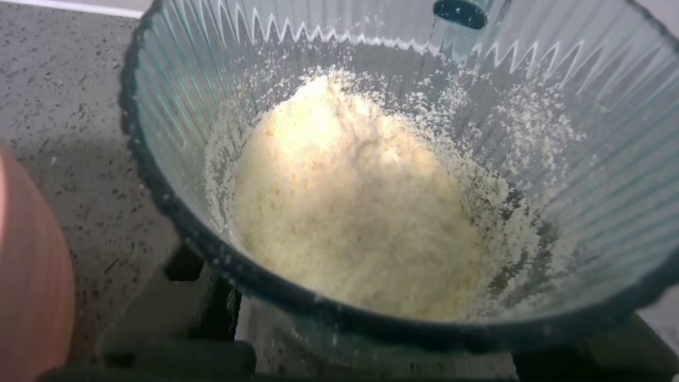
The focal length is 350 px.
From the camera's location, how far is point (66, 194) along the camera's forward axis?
15.2 centimetres

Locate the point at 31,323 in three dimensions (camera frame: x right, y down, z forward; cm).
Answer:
(-6.9, 2.9, 7.7)

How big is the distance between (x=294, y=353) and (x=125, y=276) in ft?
0.236

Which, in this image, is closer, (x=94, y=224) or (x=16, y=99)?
(x=94, y=224)

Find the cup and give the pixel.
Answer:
[594, 159]

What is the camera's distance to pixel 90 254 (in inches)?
5.42

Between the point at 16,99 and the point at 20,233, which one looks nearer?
the point at 20,233

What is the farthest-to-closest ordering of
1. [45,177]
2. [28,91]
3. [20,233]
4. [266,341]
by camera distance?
[28,91] > [45,177] > [266,341] > [20,233]

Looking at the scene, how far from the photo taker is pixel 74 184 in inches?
6.10

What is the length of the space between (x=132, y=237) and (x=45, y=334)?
6.2 cm

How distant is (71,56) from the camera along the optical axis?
0.652 ft

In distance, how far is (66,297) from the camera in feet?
0.313

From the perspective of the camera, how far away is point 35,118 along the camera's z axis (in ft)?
0.573

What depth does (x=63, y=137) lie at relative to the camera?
6.66 inches

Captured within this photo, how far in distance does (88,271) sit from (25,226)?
68 millimetres

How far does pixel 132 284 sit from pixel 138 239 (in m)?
0.019

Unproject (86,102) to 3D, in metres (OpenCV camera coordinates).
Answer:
(-0.133, -0.049, 0.181)

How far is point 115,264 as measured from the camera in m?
0.135
